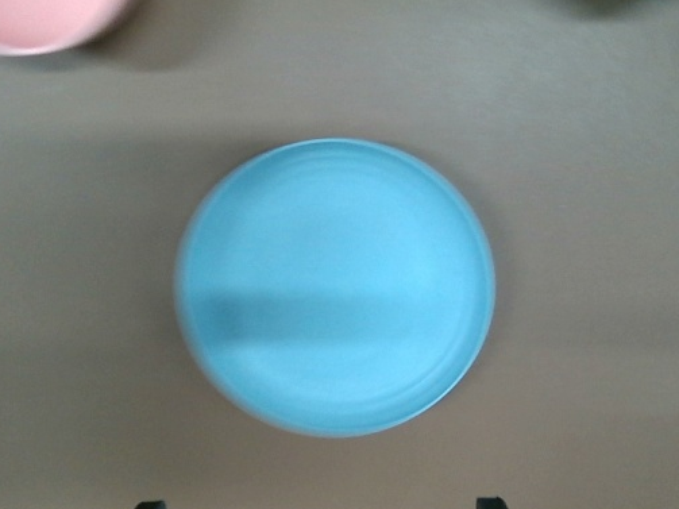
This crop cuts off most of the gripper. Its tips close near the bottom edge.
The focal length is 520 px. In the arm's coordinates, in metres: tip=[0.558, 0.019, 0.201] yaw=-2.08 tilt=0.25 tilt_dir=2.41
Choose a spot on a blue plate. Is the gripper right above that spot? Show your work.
Blue plate: pixel (335, 272)
Spot straight below the gripper: (356, 295)
Error right in the picture ≈ -0.014 m
Error up in the picture ≈ 0.016 m
Picture right, in the arm's axes = (cos(yaw), sin(yaw)) = (cos(-2.08), sin(-2.08)) = (-0.487, -0.873)
Picture up, in the arm's axes = (-sin(yaw), cos(yaw)) = (0.873, -0.487)
Move = error right × picture right + error up × picture up = -0.014 × (-0.487, -0.873) + 0.016 × (0.873, -0.487) = (0.021, 0.004) m
Goal = tip + move = (0.558, 0.019) + (0.021, 0.004) = (0.579, 0.023) m
Length of the move = √(0.021² + 0.004²) = 0.021 m
Lined up (within 0.02 m)? 0.021 ≥ 0.02, so no
